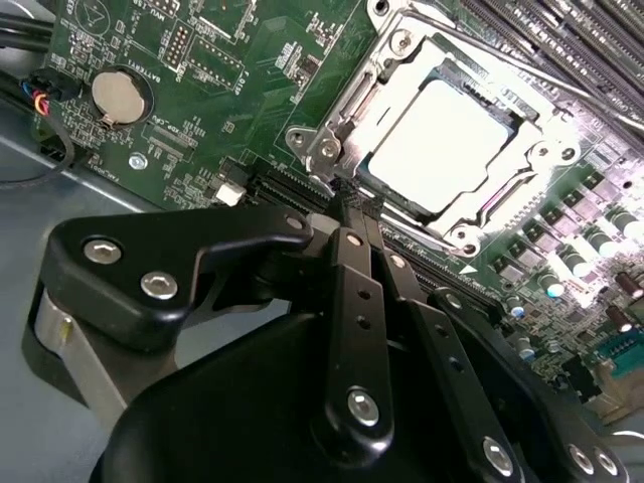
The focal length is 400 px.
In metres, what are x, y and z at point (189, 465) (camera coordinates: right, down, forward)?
(-0.017, 0.029, 0.051)

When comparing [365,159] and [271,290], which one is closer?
[271,290]

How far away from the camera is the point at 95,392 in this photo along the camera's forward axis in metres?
0.07

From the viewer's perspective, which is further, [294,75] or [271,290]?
[294,75]

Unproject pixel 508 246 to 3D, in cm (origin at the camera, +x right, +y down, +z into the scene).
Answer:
(8.7, 0.3, 18.4)

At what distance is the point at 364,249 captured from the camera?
117 mm

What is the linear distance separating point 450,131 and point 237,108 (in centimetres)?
8.2

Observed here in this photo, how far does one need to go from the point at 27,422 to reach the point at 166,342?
26.5cm

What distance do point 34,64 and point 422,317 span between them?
0.605 feet

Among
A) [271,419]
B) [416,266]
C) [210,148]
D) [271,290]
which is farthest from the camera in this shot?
[416,266]

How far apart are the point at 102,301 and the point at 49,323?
16mm

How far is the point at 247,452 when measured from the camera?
0.06 metres

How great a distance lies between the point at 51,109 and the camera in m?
0.16

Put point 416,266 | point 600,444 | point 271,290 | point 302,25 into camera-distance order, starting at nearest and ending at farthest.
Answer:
1. point 600,444
2. point 271,290
3. point 302,25
4. point 416,266

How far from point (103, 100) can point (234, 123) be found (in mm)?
50

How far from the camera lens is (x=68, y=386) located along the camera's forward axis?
0.08 metres

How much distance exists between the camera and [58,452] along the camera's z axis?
0.867 ft

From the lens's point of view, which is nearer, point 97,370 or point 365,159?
point 97,370

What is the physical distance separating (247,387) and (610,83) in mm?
162

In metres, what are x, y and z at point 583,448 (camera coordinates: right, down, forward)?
(0.053, 0.042, 0.079)

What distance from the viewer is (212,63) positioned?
0.15 metres

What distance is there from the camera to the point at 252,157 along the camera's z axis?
0.17 meters

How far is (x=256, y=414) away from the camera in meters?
0.06
